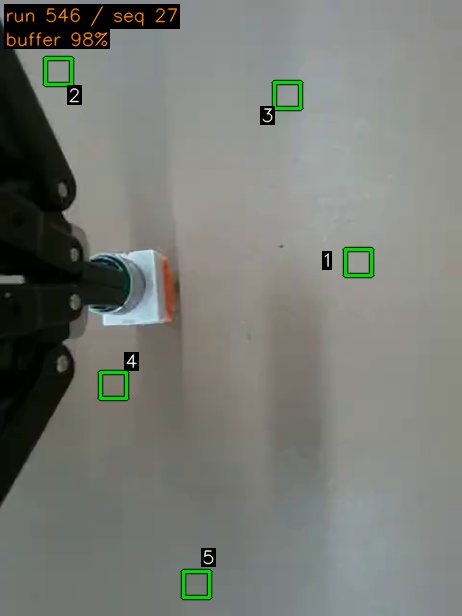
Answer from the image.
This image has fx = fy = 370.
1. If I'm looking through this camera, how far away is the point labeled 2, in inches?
9.9 inches
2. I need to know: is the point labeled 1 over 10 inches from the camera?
No
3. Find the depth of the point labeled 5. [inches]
8.9 inches
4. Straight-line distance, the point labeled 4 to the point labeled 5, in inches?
5.2 inches
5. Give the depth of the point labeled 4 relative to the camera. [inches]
9.4 inches
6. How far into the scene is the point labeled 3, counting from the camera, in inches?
8.5 inches
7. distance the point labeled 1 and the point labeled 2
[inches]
9.2 inches
